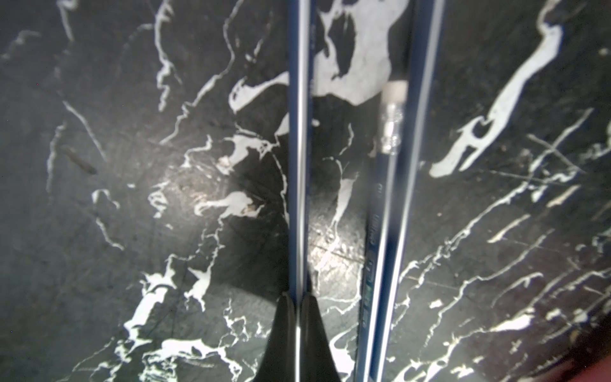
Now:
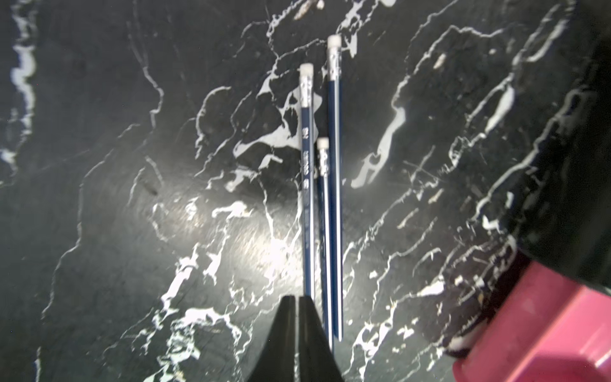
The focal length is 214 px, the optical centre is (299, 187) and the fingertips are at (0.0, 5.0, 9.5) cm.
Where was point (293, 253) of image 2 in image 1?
[322, 272]
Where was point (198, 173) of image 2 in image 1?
[166, 138]
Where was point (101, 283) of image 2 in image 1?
[29, 305]
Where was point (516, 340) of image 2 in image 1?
out of view
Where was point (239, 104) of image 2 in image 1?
out of view
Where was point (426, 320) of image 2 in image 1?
[493, 359]
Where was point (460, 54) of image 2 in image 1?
out of view
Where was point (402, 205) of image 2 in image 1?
[506, 208]
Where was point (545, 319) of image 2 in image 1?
out of view
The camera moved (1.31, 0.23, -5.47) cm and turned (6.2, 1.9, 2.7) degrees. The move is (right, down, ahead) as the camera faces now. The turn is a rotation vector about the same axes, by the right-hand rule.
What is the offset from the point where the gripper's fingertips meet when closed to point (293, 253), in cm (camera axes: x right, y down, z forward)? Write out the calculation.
Same point in image 1: (322, 272)
Lens distortion: small
Corrected for the turn = (322, 272) rotated by (-6.2, -1.9, -2.7) degrees = (321, 299)
Parallax in y = 299 - 253 = 46 px
Pixels from centre = 299 - 187 = 112 px
Depth = (focal length * move down - pixels from centre * move ahead) / parallax = (214 * 0.23 - 112 * (-5.47)) / 46 = (49.22 - (-612.64)) / 46 = 661.86 / 46 = 14.4 cm
Right of the camera: about -0.4 cm
Down from the camera: about 4.2 cm
Offset = (right, down, depth) - fingertips = (-0.4, 4.2, 14.4) - (0.0, 5.0, 9.5) = (-0.4, -0.8, 4.9) cm
If I closed now, would that point be between the fingertips? no
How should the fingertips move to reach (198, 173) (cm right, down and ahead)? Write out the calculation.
Same point in image 1: (166, 138)
Lens distortion: small
Corrected for the turn = (166, 138) rotated by (-6.2, -1.9, -2.7) degrees = (157, 168)
Parallax in x = 157 - 198 = -41 px
Pixels from centre = 157 - 299 = -142 px
Depth = (focal length * move right - pixels from centre * move ahead) / parallax = (214 * 1.31 - (-142) * (-5.47)) / (-41) = (280.34 - 776.74) / (-41) = -496.4 / (-41) = 12.1 cm
Right of the camera = (x - centre x) * depth / focal length = (198 - 299) * 12.1 / 214 = -5.7 cm
Down from the camera = (y - centre y) * depth / focal length = (173 - 187) * 12.1 / 214 = -0.8 cm
Offset = (right, down, depth) - fingertips = (-5.7, -0.8, 12.1) - (0.0, 5.0, 9.5) = (-5.7, -5.8, 2.6) cm
If I closed now, would that point be between the fingertips? no
